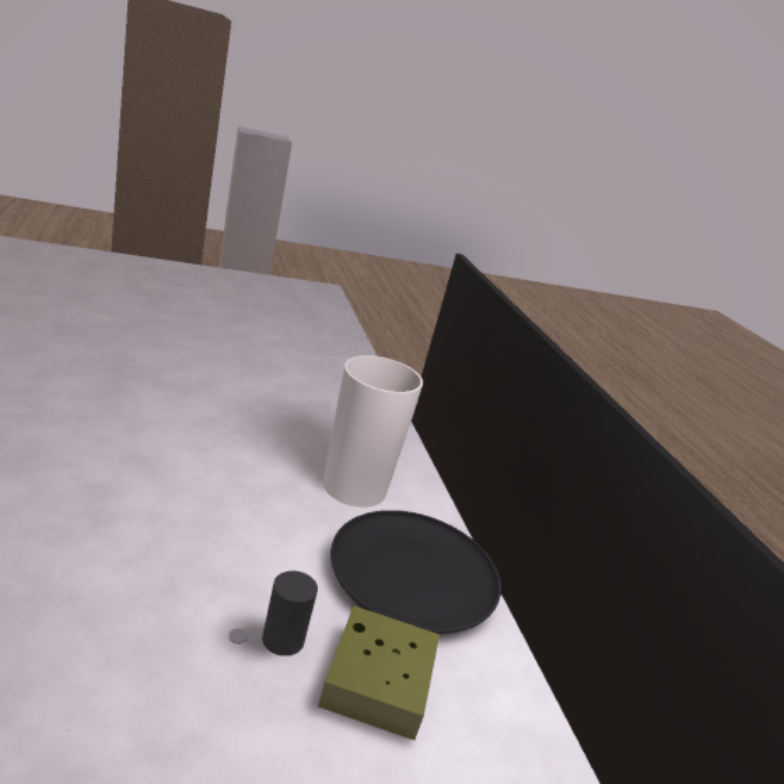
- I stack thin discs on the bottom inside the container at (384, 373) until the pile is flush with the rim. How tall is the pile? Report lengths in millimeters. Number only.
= 190
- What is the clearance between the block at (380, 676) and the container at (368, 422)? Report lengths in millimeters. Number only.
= 238
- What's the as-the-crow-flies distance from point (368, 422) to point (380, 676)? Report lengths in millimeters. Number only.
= 350
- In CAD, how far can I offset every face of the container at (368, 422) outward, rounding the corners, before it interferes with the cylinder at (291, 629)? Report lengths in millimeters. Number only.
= 252
